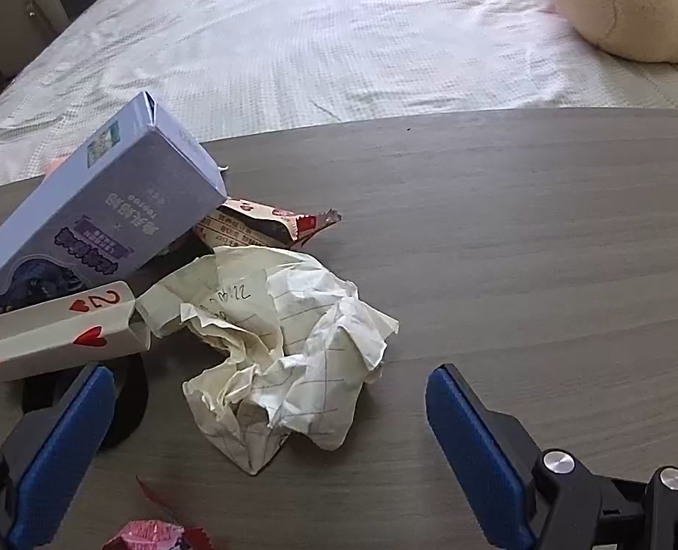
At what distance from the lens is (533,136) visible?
228 mm

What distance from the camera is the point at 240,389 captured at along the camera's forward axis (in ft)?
0.416

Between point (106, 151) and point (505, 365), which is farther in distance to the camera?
point (505, 365)

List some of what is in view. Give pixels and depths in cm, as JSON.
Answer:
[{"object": "playing-card box", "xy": [51, 340], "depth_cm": 14.1}]

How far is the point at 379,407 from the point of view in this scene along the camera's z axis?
0.505ft

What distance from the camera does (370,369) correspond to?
12.7 centimetres

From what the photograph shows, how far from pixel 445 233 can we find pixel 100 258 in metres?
0.144

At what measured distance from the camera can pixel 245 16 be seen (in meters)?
0.638

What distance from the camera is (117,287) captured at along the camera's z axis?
15.2 centimetres

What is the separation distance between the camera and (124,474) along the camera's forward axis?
14.4 cm

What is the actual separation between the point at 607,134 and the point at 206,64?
503mm

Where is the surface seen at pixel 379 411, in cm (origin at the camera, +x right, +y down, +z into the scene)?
(1.5, 4.8, 15.3)

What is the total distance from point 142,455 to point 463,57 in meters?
0.509

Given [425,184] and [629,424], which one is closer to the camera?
[629,424]

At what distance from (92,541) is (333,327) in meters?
0.122

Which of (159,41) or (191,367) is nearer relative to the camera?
(191,367)

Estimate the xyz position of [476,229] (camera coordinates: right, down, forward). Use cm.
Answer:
(6.2, -2.0, 19.5)

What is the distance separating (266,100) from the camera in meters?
0.454
